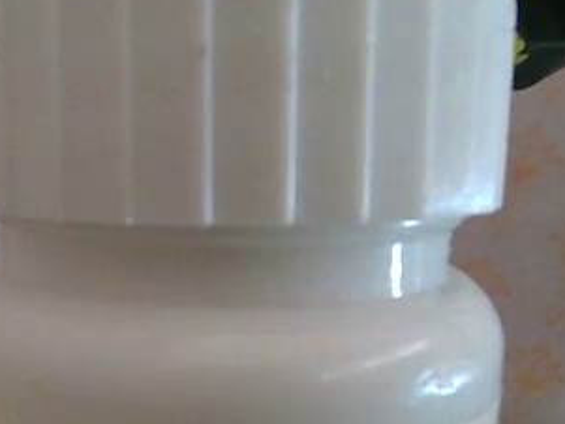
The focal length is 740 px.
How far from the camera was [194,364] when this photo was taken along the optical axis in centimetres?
4.5

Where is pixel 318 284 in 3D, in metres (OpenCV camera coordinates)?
(0.002, 0.005, 0.049)

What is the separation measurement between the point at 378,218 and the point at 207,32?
1.6 cm

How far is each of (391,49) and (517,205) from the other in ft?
2.171

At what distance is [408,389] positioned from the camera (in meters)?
0.049

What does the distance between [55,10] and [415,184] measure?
25mm

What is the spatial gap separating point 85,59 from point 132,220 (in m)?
0.010

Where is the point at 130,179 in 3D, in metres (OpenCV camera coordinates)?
(-0.009, -0.002, 0.045)

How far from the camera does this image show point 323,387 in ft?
0.152

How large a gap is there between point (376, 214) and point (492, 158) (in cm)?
1.3

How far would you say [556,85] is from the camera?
0.651m

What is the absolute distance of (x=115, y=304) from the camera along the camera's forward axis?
0.158 feet

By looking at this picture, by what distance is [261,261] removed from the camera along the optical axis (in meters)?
0.048

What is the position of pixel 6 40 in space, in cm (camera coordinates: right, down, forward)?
(-1.8, -1.1, 4.7)

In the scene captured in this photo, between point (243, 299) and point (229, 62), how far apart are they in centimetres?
1.5

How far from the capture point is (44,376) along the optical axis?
4.7 centimetres

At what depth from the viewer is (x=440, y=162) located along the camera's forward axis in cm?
5.1

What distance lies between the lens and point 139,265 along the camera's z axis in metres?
0.047
